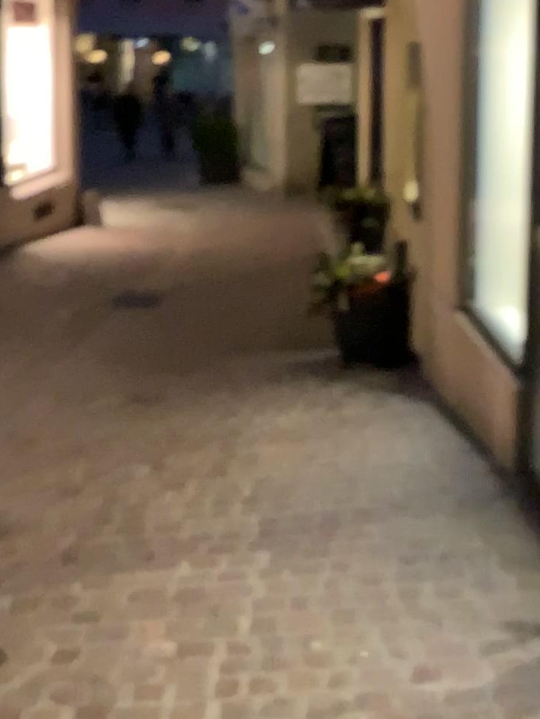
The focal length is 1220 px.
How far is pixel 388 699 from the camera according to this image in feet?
9.27

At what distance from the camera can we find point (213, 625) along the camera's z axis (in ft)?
10.6

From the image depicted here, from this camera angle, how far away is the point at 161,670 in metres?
3.00

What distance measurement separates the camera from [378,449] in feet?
15.1

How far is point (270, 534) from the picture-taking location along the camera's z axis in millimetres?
3811

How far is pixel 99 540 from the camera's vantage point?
384cm
